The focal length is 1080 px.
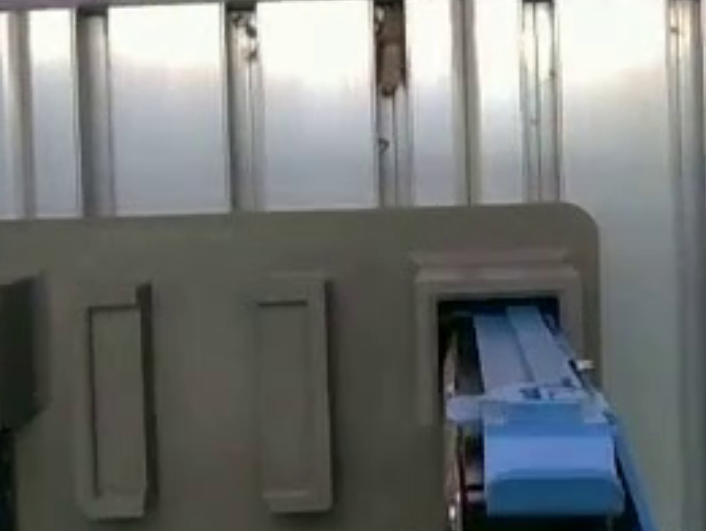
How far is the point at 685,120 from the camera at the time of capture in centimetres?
28.3

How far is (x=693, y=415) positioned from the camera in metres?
0.290

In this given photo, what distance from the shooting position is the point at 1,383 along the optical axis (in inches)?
10.86

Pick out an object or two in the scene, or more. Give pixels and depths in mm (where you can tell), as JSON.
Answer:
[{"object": "disk", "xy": [526, 375]}, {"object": "plate", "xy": [190, 318], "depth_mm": 288}]

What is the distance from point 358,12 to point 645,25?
78mm

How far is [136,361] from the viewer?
0.284 m

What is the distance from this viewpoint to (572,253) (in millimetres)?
279

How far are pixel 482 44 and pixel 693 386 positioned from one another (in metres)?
0.109

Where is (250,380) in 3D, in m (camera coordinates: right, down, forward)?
(-0.026, 0.029, 0.288)

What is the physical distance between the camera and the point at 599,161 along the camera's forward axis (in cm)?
28.5

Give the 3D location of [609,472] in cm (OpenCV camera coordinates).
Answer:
(3.1, 2.5, 13.1)

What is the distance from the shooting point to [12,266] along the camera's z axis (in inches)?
11.48

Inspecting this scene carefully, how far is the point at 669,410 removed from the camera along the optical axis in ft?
0.949

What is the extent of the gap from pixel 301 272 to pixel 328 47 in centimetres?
6.1

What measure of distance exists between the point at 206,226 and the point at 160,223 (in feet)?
0.040
